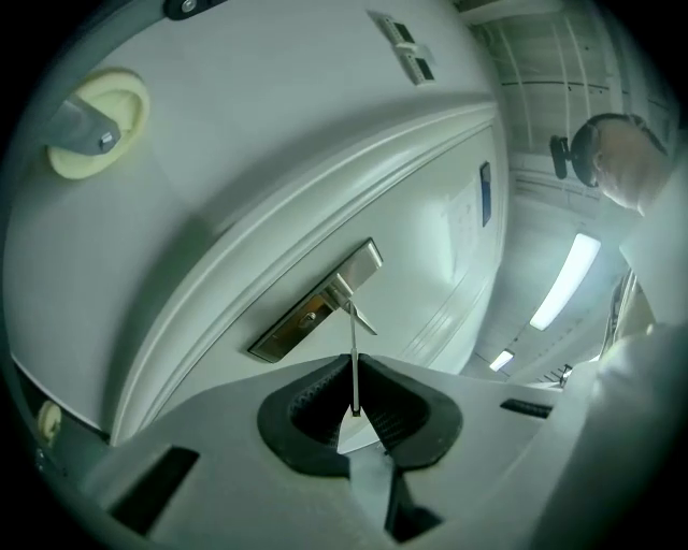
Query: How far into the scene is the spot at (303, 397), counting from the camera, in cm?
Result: ~5.7 cm
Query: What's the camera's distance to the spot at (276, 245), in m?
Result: ~0.222 m
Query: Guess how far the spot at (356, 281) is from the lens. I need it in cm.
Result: ~34.1 cm
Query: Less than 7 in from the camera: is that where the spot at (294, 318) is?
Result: no
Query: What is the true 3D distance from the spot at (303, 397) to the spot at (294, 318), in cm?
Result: ~24.9 cm
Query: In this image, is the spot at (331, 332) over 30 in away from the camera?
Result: no
